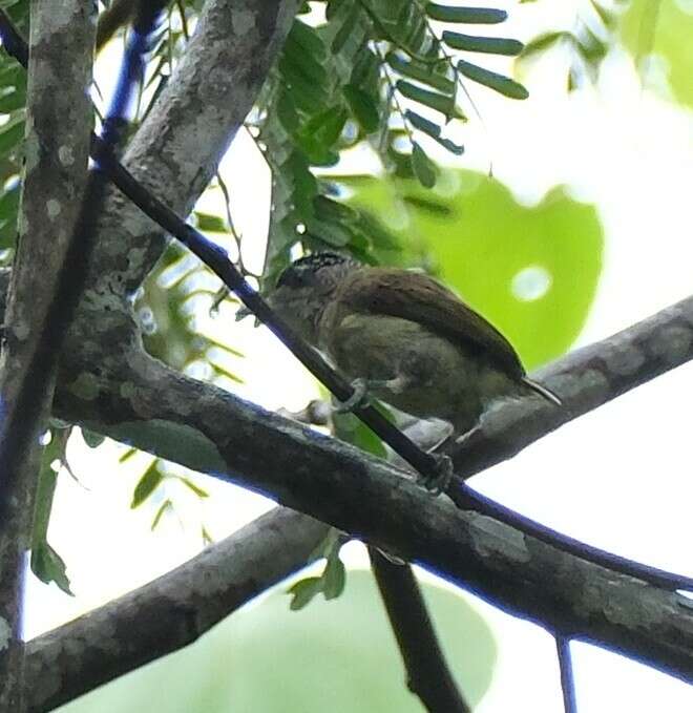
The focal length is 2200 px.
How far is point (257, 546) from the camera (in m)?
0.552
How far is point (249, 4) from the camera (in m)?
0.489
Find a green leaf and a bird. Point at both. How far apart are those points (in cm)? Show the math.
Green leaf: at (501, 252), depth: about 71.4 cm
Bird: at (402, 338), depth: about 59.5 cm
Offset across the image: about 4.5 cm
Depth offset = 71.4 - 59.5 = 11.9 cm
Distance = sqrt(offset across the image^2 + depth offset^2) = sqrt(4.5^2 + 11.9^2) = 12.7 cm
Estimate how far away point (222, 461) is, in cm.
45.3
